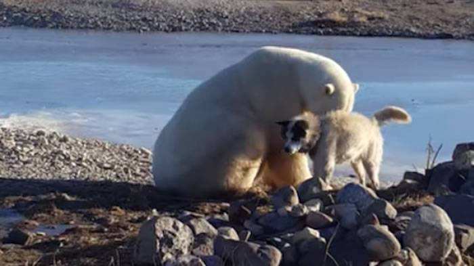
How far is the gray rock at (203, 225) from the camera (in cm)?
623.8
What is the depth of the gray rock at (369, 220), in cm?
613.1
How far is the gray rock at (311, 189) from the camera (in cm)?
738.3
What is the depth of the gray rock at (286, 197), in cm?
694.9
